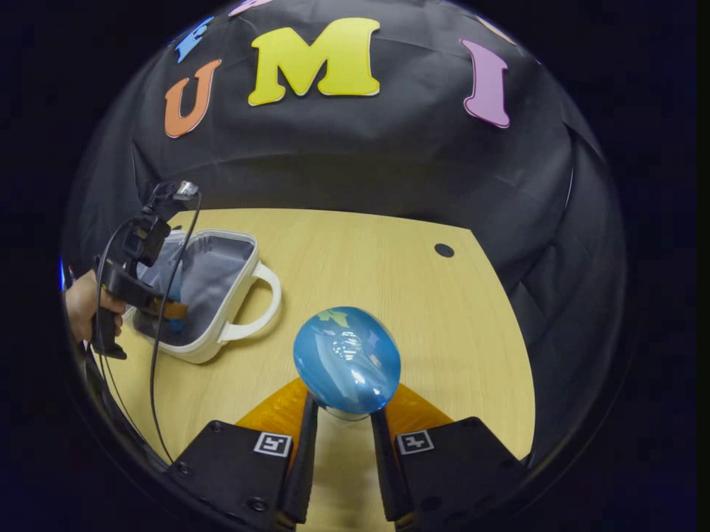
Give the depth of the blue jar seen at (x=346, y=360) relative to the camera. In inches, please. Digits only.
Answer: 3.2
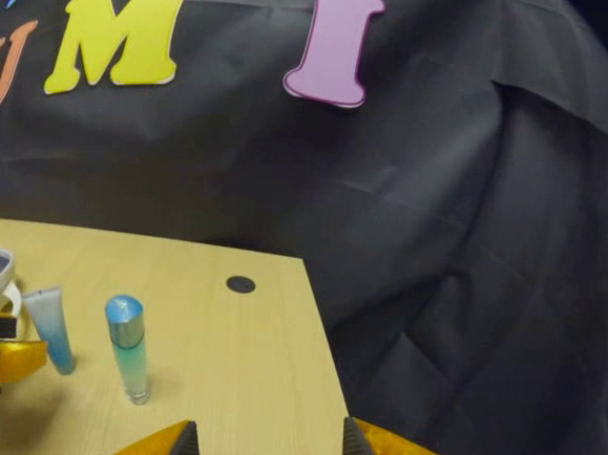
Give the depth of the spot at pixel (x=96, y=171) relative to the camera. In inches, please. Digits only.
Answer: 26.1
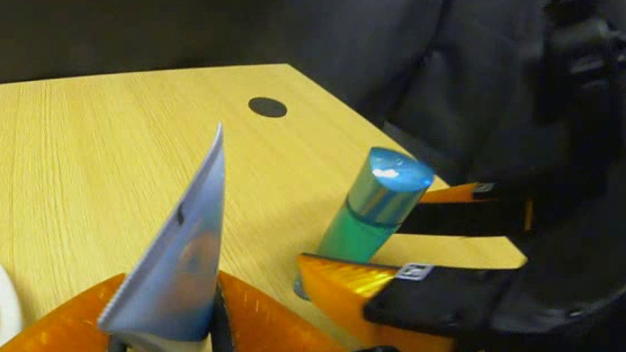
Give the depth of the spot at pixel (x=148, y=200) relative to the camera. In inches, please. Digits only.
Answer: 10.3
